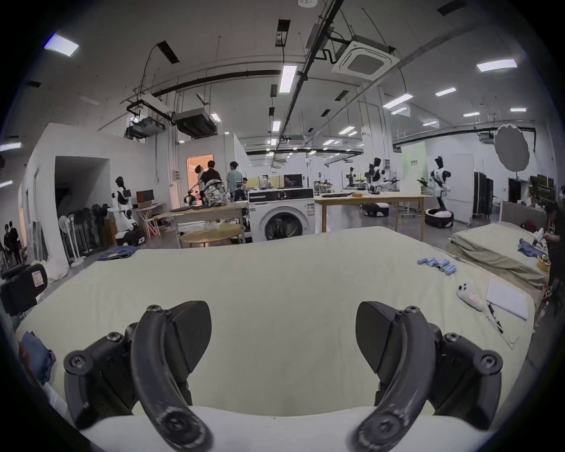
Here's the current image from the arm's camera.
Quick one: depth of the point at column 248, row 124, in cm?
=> It's about 779 cm away.
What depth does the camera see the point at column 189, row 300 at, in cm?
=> Maybe 44 cm.
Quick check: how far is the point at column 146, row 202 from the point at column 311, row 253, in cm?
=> It's about 538 cm.
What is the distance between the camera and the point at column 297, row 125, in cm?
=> That's 822 cm.
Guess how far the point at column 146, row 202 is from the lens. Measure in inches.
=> It's 156 in away.
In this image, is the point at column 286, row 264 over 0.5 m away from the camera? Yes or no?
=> Yes
